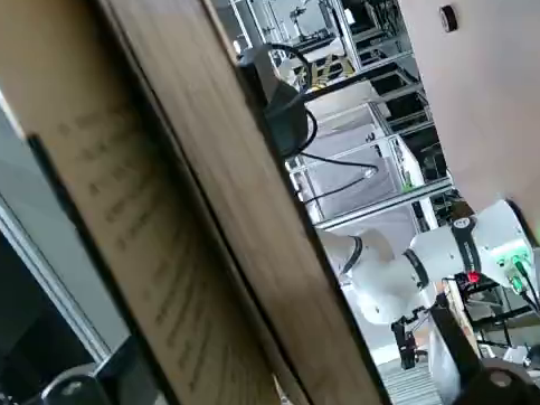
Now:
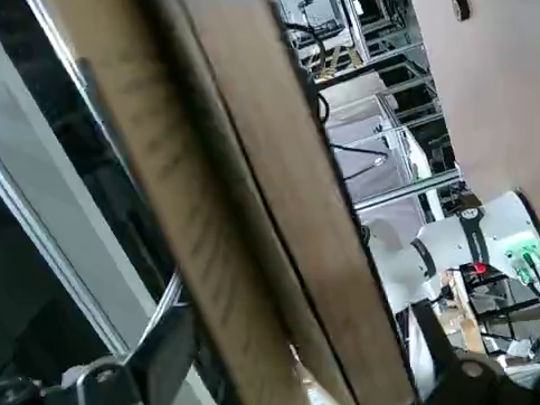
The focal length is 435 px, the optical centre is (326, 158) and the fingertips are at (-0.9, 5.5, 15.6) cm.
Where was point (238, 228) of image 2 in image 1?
[205, 252]
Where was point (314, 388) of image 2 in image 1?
out of view
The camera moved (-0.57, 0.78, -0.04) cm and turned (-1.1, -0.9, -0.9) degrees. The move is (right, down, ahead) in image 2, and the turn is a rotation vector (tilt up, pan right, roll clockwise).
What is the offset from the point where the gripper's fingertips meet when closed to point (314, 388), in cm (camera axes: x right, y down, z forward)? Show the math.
In image 1: out of view, so can't triangulate
Depth ~ 17.8 cm
Right of the camera = (x - centre x) * depth / focal length = (314 - 326) * 17.8 / 435 = -0.5 cm
Down from the camera = (y - centre y) * depth / focal length = (388 - 158) * 17.8 / 435 = 9.4 cm
From the fingertips = (right, down, depth) - fingertips = (-0.5, 9.4, 17.8) - (-0.9, 5.5, 15.6) = (0.4, 3.9, 2.2) cm
Between the fingers? no
